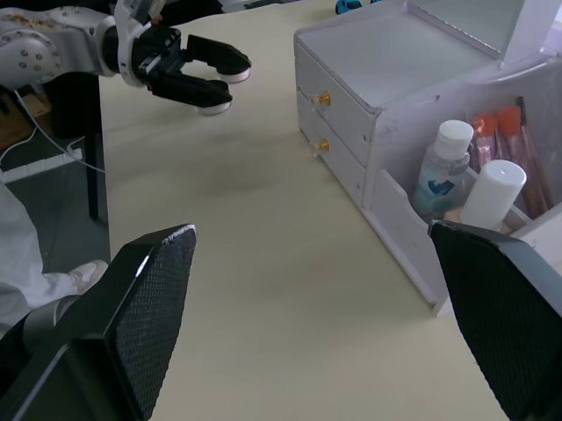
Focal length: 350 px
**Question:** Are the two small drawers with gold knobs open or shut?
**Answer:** They look shut.

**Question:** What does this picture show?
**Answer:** A gripper's dark jaws are over a pale tabletop with a white drawer box holding bottles and other items, while another robot arm's gripper is at the upper left.

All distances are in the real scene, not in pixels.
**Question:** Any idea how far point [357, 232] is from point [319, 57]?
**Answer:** approximately 0.174m

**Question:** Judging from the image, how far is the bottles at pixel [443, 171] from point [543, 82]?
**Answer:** approximately 0.130m

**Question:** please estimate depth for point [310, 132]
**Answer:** approximately 0.405m

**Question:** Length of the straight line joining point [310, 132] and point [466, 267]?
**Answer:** approximately 0.338m

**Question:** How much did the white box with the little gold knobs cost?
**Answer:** Can't tell from the photo.

